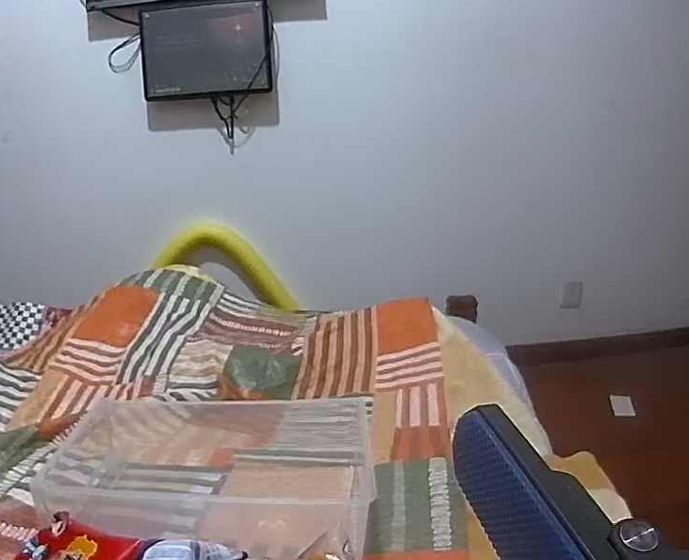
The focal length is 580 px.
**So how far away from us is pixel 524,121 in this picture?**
I'd say 1.819m.

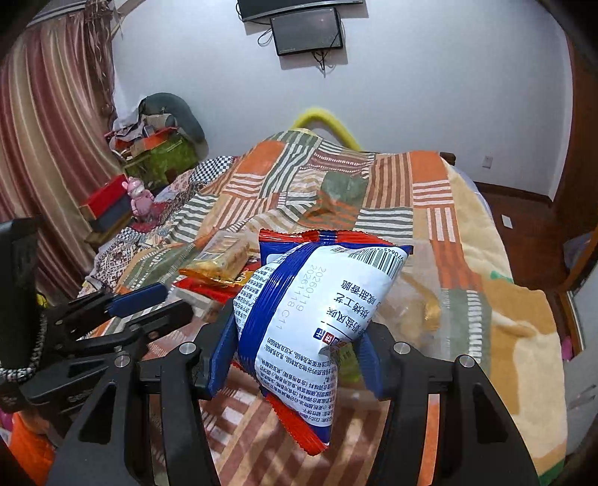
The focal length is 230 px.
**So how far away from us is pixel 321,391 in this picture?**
I'd say 0.080m.

